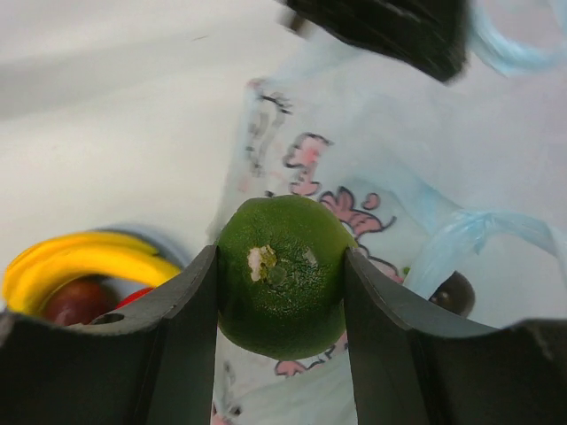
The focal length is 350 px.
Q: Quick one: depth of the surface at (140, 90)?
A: 44.6 centimetres
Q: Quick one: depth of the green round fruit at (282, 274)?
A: 12.9 centimetres
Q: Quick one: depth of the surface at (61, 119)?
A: 42.7 centimetres
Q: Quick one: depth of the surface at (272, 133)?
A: 43.6 centimetres
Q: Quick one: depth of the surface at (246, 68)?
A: 46.5 centimetres
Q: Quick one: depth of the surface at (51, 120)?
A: 42.6 centimetres
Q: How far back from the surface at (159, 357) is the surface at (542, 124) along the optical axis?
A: 39.4 centimetres
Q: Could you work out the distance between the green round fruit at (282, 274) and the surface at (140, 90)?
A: 40.6 centimetres
